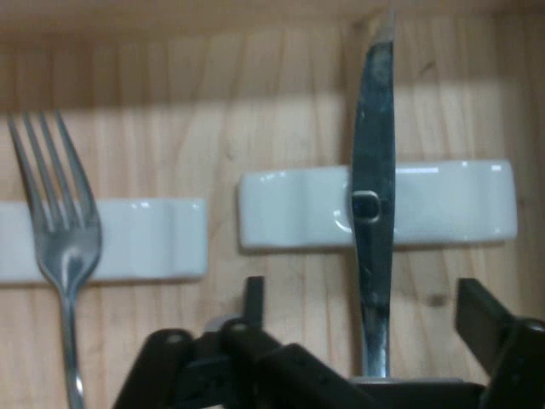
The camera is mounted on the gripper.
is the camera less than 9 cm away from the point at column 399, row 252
no
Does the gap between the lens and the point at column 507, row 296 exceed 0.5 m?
no
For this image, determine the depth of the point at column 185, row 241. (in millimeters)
Approximately 226 mm.
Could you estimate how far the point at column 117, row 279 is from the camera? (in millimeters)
Roughly 225 mm from the viewpoint.
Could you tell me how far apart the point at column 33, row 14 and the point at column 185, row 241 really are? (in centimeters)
Just about 11.5 cm.
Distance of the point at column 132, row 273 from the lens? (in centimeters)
Estimated at 22.5 cm.
